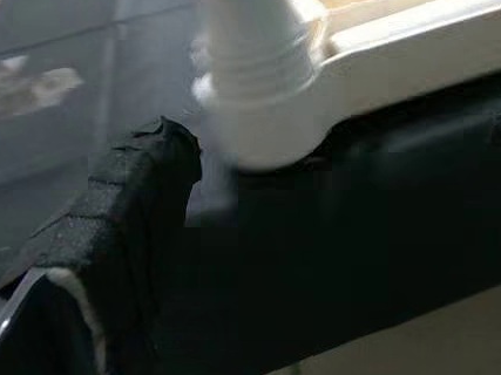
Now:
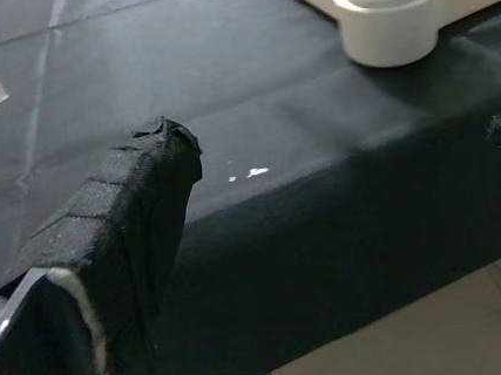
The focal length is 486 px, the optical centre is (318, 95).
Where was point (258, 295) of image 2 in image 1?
[305, 270]
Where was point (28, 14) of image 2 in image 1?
[96, 9]
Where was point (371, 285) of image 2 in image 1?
[408, 270]
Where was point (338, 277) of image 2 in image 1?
[378, 259]
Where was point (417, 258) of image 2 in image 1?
[453, 248]
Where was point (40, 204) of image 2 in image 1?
hidden
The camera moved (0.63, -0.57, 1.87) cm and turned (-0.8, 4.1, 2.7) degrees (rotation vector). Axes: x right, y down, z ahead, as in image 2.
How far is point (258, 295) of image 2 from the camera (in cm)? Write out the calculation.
Match in image 1: (305, 270)
Lens distortion: small
With the camera's turn undone = (305, 270) rotated by (0.8, -4.1, -2.7) degrees = (278, 264)
Disparity in y = 264 - 295 = -31 px
Pixels from centre = 264 - 95 = 169 px
Depth = (focal length × move down - pixels from centre × move ahead) / disparity = (486 × (-0.57) - 169 × 1.87) / (-31) = (-277.02 - 316.03) / (-31) = -593.05 / (-31) = 19.1 cm
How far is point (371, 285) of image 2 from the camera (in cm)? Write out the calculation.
Match in image 1: (408, 270)
Lens distortion: small
With the camera's turn undone = (408, 270) rotated by (0.8, -4.1, -2.7) degrees = (380, 257)
Disparity in y = 257 - 285 = -28 px
Pixels from centre = 257 - 95 = 162 px
Depth = (focal length × move down - pixels from centre × move ahead) / disparity = (486 × (-0.57) - 162 × 1.87) / (-28) = (-277.02 - 302.94) / (-28) = -579.96 / (-28) = 20.7 cm
